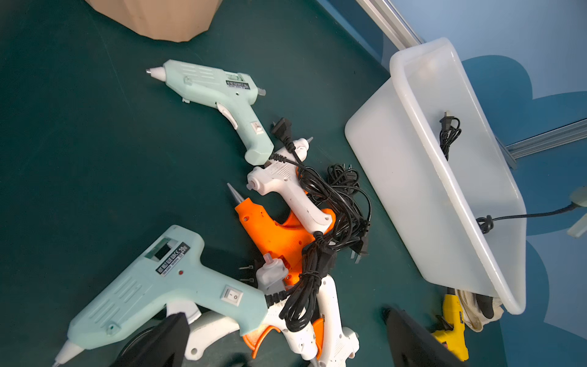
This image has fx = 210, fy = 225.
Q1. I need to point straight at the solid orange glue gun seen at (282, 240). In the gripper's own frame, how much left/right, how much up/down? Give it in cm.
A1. Left by 0.8 centimetres and down by 4.9 centimetres

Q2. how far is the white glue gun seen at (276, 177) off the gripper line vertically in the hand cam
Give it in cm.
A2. Up by 0.4 centimetres

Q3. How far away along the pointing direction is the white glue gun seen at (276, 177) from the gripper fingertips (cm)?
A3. 15.0 centimetres

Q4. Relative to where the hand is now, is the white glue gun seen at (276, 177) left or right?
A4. Left

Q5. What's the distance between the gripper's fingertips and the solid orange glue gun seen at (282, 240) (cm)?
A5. 12.5 centimetres

